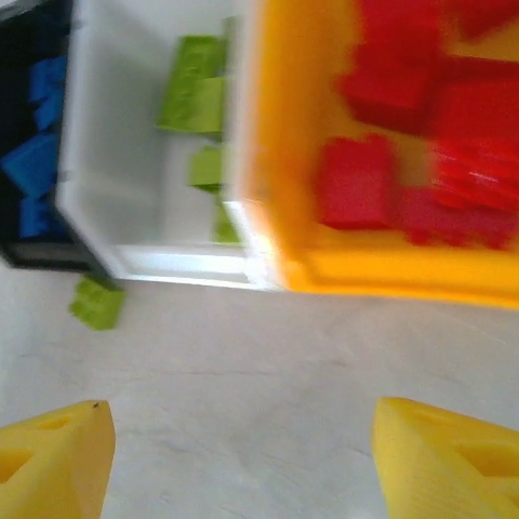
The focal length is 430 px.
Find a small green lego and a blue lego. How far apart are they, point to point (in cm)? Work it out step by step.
Small green lego: at (98, 302), depth ≈ 30.5 cm
Blue lego: at (28, 164), depth ≈ 31.3 cm
Offset across the image ≈ 11.5 cm
Depth offset = 31.3 − 30.5 = 0.8 cm
Straight-line distance = √(offset across the image² + depth offset²) = √(11.5² + 0.8²) = 11.5 cm
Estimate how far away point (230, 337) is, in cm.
27.0
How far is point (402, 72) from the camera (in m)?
0.187
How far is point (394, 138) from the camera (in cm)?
22.0
